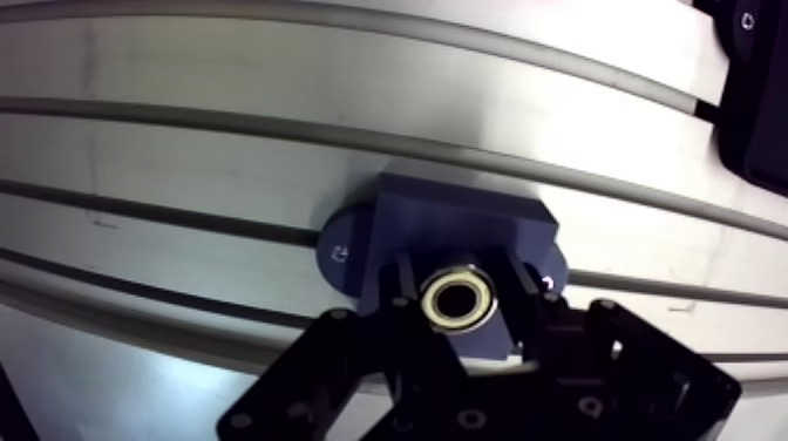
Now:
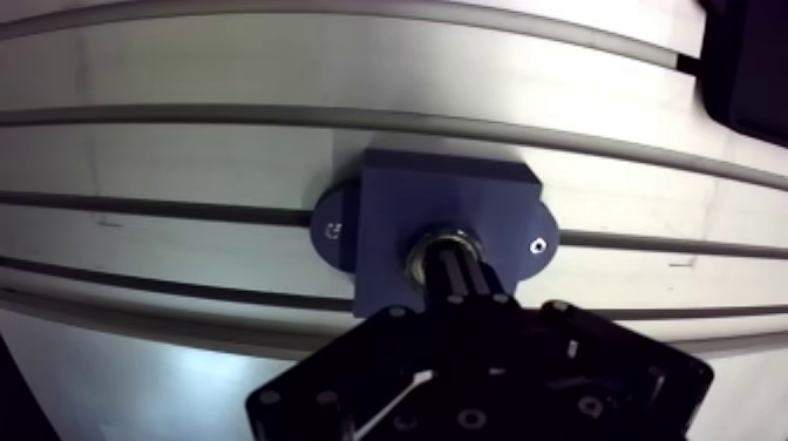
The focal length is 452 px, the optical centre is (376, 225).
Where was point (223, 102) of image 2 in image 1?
[234, 111]
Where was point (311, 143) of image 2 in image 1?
[322, 162]
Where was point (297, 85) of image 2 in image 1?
[313, 100]
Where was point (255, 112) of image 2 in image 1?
[266, 124]
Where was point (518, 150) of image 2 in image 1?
[534, 187]
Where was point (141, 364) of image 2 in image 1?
[124, 368]
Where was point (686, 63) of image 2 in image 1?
[704, 110]
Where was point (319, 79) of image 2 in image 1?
[337, 96]
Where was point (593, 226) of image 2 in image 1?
[599, 267]
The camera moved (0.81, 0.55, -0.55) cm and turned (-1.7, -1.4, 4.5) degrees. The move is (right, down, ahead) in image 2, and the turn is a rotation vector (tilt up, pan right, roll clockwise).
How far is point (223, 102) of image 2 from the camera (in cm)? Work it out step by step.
Same point in image 1: (234, 111)
Lens distortion: too large to triangulate
Depth by eye: about 18.6 cm
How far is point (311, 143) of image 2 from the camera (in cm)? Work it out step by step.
Same point in image 1: (322, 162)
Lens distortion: small
Without the rotation = (322, 162) rotated by (1.7, 1.4, -4.5) degrees = (328, 152)
Disparity in x = 328 - 311 = 17 px
Pixels from centre = 328 - 376 = -48 px
Depth = (focal length * move right - pixels from centre * move ahead) / disparity = (452 * 0.81 - (-48) * (-0.55)) / 17 = (366.12 - 26.4) / 17 = 339.72 / 17 = 20.0 cm
